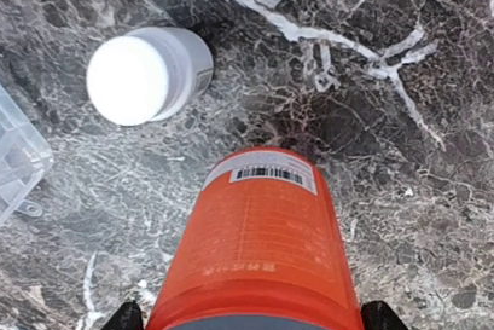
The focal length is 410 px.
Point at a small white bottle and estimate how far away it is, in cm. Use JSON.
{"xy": [144, 74], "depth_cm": 12.3}
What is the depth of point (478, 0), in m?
0.16
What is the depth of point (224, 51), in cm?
17.9
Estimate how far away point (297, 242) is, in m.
0.09
